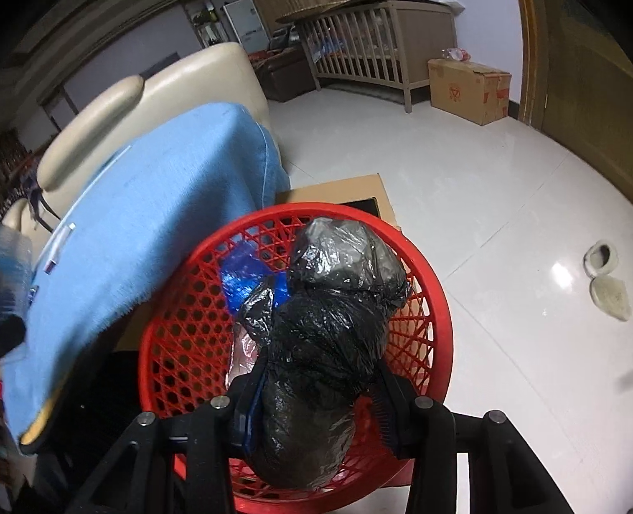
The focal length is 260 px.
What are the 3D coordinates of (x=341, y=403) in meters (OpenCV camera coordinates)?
(0.009, 0.053, 0.083)

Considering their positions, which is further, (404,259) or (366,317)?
(404,259)

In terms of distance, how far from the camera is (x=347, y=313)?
95 millimetres

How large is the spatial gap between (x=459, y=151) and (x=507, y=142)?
41.9 cm

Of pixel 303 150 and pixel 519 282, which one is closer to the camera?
pixel 519 282

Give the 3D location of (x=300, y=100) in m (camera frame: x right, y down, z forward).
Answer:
(-0.159, -1.561, 2.206)

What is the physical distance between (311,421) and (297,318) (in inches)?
1.54

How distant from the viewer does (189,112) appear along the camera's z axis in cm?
55.3

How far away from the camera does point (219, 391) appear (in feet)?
0.748

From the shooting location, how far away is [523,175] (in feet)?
3.082

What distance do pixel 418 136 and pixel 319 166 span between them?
61.8 centimetres

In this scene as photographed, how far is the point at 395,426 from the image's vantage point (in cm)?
6.3

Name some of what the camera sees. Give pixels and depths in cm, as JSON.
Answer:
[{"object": "knotted black plastic bag", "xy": [330, 325], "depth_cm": 9.1}, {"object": "red basket", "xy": [434, 283], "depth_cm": 15.5}]

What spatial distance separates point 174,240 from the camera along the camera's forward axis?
0.665ft

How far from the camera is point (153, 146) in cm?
44.1

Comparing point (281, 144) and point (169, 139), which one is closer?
point (169, 139)

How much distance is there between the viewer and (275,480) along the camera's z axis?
69 mm

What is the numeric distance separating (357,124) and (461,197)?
0.930m
